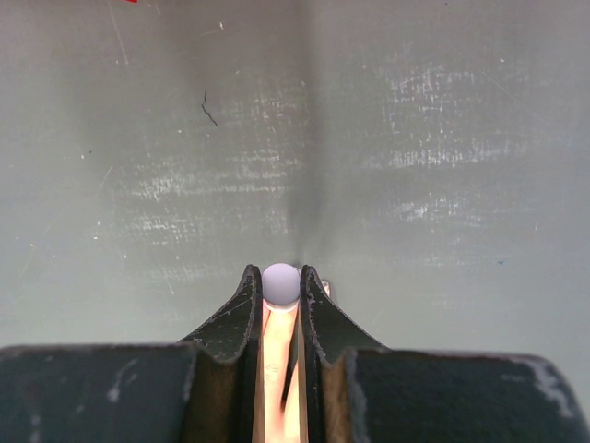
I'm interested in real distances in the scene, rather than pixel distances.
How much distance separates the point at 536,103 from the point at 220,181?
5.88 inches

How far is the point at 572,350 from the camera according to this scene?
0.199 metres

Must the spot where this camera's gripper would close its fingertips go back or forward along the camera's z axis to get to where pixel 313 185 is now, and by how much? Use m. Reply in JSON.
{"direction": "forward", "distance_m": 0.032}

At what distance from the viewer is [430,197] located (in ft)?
0.578

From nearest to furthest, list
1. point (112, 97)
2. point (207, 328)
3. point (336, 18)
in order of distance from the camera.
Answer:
point (207, 328)
point (336, 18)
point (112, 97)

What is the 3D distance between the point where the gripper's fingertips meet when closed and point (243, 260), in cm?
6.0

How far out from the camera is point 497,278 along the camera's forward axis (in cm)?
18.8

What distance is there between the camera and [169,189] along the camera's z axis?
0.631ft

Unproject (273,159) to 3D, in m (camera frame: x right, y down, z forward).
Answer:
(-0.011, -0.032, 0.179)

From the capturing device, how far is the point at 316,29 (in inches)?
6.08

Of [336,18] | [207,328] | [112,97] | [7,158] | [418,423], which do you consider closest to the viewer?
[418,423]

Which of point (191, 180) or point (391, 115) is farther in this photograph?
point (191, 180)

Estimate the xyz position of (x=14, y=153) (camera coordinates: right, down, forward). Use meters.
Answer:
(-0.154, -0.039, 0.196)

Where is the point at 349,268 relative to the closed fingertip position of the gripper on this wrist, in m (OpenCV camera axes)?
(0.034, 0.004, 0.048)

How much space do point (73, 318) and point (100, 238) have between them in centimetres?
6.9

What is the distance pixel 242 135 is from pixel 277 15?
54mm

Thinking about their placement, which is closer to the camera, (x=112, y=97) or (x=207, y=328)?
(x=207, y=328)

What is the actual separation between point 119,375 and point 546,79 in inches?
7.30

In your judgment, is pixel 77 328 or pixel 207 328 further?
pixel 77 328

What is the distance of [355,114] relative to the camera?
16.6 cm

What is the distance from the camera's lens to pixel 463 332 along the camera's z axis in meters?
0.204

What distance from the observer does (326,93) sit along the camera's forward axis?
0.164m

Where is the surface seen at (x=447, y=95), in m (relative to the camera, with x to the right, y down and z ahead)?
(0.067, -0.057, 0.158)

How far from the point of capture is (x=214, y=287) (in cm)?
21.3

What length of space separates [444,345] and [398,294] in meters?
0.044

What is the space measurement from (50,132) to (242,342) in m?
0.179

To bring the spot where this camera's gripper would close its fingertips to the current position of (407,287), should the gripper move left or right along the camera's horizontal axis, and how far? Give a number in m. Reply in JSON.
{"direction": "right", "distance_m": 0.065}
